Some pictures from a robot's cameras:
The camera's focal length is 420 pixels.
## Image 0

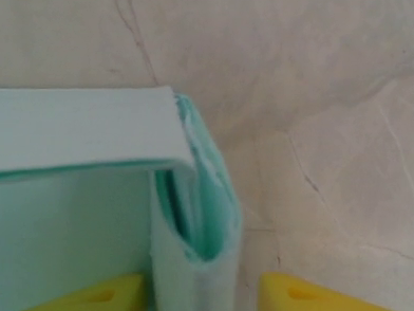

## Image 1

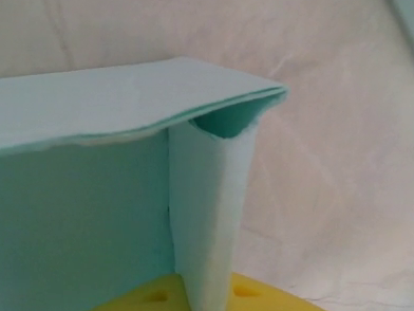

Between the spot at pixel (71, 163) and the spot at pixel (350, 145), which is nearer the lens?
the spot at pixel (71, 163)

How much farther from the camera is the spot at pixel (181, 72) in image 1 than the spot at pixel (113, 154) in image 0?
0.021 metres

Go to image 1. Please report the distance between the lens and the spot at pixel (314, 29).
0.111 metres

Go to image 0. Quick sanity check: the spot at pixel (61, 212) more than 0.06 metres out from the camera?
yes

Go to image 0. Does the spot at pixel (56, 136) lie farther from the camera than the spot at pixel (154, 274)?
no

